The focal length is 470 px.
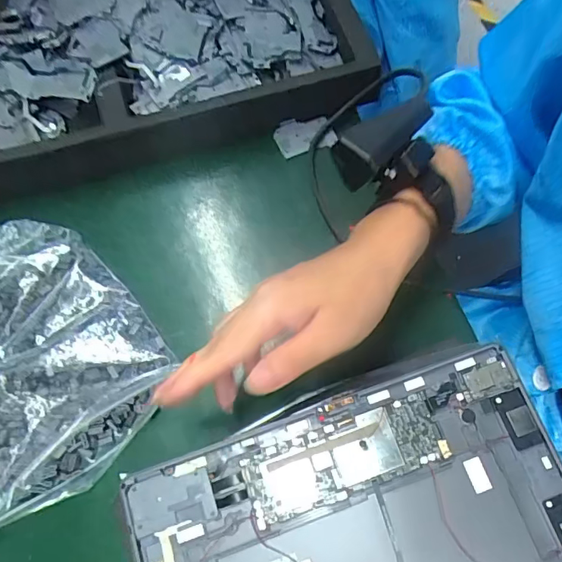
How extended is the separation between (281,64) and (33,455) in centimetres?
35.5

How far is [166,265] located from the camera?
15.43 inches

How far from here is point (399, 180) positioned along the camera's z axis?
0.298m

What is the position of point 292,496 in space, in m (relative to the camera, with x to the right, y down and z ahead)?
(0.007, 0.130, 0.271)

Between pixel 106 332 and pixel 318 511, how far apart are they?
0.632ft

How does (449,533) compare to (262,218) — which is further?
(262,218)

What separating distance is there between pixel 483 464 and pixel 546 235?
0.166 meters

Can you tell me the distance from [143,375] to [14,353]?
9.3 cm

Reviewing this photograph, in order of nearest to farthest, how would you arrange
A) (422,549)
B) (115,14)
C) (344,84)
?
(422,549) < (344,84) < (115,14)

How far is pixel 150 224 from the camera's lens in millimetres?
413

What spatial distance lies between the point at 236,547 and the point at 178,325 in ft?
0.542

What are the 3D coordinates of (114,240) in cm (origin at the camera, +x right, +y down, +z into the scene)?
(-12.5, -2.7, 40.9)

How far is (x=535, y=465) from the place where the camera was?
257 mm

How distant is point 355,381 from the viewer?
0.303 m

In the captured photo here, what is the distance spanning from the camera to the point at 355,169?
29.2cm

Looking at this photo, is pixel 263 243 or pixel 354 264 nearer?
pixel 354 264

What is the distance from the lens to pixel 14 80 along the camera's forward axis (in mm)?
449

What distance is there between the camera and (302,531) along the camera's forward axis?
10.34 inches

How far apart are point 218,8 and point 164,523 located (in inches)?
16.66

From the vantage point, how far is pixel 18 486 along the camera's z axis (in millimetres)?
316

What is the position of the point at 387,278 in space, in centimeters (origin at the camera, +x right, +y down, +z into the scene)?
(6.3, 0.0, 27.0)

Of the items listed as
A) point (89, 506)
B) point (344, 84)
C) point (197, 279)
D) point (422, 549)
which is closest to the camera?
point (422, 549)

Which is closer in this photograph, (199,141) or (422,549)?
(422,549)
